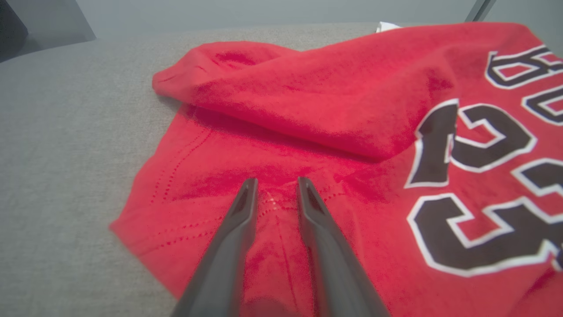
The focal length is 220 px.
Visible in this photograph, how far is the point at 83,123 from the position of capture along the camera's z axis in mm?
131

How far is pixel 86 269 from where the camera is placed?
0.280 feet

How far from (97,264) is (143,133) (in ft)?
0.245

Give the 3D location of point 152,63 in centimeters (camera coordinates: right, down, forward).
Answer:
(-10.7, -8.7, 17.4)

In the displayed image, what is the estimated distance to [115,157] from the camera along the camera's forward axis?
11.7 cm

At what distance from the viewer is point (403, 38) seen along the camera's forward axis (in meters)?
0.150

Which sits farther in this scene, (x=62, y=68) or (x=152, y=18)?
(x=152, y=18)

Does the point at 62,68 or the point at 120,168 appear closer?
the point at 120,168

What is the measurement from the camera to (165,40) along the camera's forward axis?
200 millimetres

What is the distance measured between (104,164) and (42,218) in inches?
1.43

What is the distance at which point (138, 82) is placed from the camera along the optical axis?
15.8 centimetres

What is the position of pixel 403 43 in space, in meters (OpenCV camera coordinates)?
(0.086, -0.089, 0.150)

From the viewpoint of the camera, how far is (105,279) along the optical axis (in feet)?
0.275

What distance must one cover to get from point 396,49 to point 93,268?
0.212m

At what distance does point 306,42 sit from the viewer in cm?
20.2

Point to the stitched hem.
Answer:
(184,233)

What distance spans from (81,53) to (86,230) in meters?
0.191

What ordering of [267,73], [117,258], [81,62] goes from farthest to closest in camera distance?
[81,62], [267,73], [117,258]
